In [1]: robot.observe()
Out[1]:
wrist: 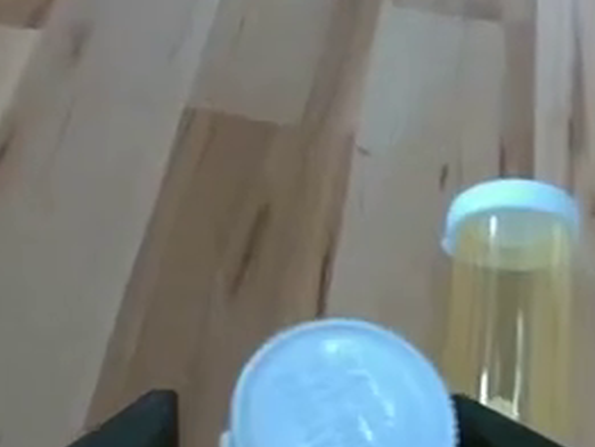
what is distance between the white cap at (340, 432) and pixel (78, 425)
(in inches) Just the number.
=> 3.1
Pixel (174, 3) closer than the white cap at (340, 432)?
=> no
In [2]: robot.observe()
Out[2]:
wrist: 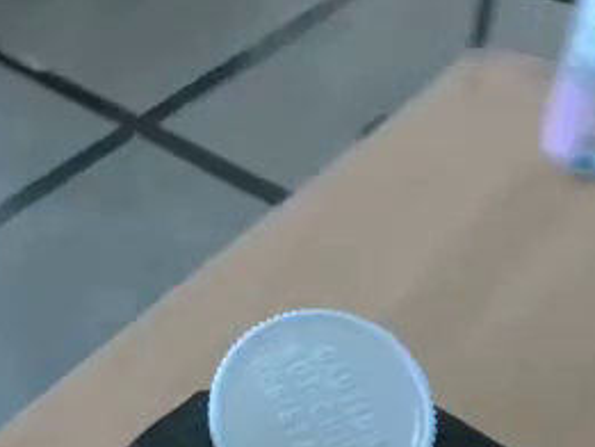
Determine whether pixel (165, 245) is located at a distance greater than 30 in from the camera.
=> yes
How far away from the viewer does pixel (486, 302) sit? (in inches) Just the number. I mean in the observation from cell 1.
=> 6.4
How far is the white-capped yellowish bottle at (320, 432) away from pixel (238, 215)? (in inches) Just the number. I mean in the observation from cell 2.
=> 66.7
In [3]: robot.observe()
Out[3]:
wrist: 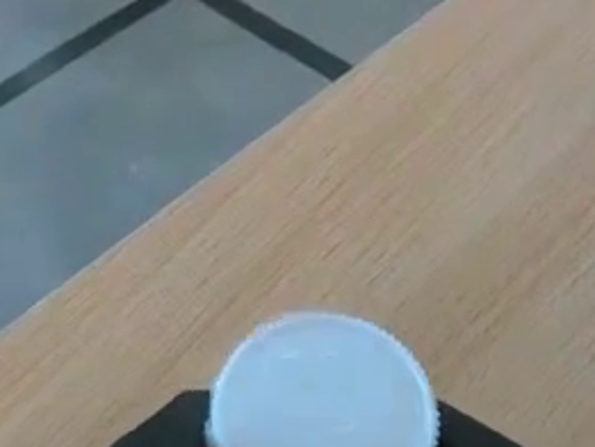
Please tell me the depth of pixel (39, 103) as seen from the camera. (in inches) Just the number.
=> 66.7
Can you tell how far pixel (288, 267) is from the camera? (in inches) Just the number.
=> 6.8
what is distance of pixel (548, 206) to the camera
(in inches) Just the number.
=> 7.2
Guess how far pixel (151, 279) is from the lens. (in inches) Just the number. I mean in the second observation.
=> 63.5
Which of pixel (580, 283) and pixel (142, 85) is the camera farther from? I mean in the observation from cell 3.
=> pixel (142, 85)
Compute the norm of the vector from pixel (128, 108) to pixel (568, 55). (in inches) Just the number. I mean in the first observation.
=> 4.6
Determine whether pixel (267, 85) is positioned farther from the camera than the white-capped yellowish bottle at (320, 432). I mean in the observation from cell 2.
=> yes
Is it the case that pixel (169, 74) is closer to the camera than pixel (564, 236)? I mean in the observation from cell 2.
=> no
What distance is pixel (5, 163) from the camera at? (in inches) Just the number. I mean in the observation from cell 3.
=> 62.0
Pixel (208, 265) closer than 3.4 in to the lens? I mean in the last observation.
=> no
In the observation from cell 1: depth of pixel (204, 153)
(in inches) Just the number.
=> 7.1
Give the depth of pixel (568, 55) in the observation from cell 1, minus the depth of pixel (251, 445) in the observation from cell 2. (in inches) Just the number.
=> 5.0
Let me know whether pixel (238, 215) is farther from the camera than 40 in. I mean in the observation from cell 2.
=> yes
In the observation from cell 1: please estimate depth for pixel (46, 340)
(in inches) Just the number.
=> 5.9
